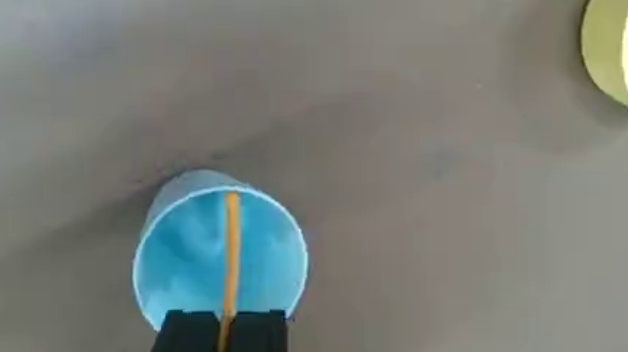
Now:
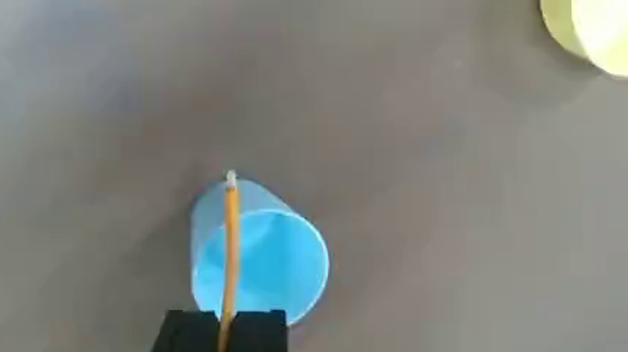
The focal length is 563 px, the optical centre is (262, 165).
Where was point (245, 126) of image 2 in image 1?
[231, 112]
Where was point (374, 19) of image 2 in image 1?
[398, 15]
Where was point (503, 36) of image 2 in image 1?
[536, 63]
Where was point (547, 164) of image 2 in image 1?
[559, 216]
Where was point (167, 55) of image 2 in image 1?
[153, 11]
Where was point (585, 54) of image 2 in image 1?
out of view
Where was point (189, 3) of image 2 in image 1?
out of view
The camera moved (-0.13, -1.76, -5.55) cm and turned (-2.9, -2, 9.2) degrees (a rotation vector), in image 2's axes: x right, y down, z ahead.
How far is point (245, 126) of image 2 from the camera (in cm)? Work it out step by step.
In image 1: (231, 112)
Lens distortion: small
With the camera's turn undone = (231, 112) rotated by (2.9, 2, -9.2) degrees = (240, 87)
Parallax in y = 87 - 126 = -39 px
Pixels from centre = 87 - 165 = -78 px
Depth = (focal length · move down - pixels from centre · move ahead) / parallax = (563 · (-1.76) - (-78) · (-5.55)) / (-39) = (-990.88 - 432.9) / (-39) = -1423.78 / (-39) = 36.5 cm
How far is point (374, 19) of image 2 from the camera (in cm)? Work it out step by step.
In image 1: (398, 15)
Lens distortion: small
With the camera's turn undone = (398, 15) rotated by (2.9, 2, -9.2) degrees = (392, -39)
Parallax in y = -39 - 19 = -58 px
Pixels from centre = -39 - 165 = -204 px
Depth = (focal length · move down - pixels from centre · move ahead) / parallax = (563 · (-1.76) - (-204) · (-5.55)) / (-58) = (-990.88 - 1132.2) / (-58) = -2123.08 / (-58) = 36.6 cm
